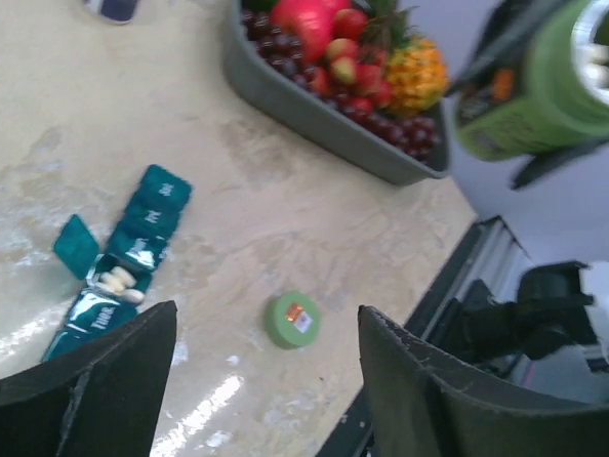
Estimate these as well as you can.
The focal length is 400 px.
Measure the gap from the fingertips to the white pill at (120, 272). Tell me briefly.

About 17.5 cm.

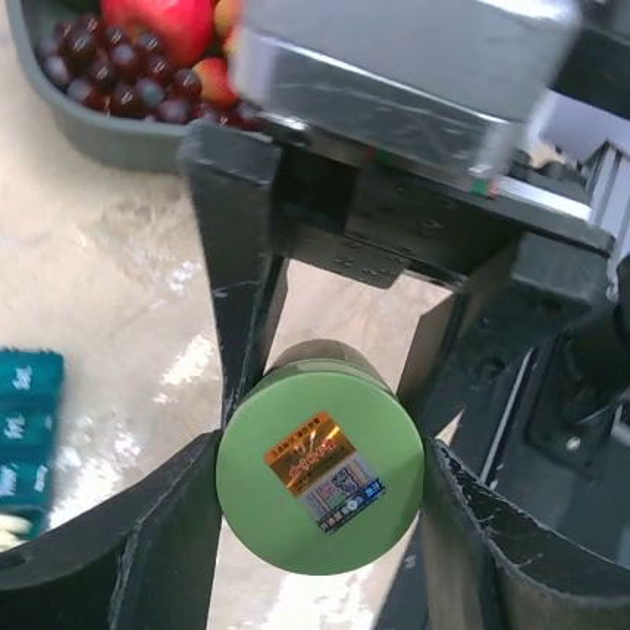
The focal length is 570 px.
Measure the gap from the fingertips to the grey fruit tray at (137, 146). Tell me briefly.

About 31.3 cm.

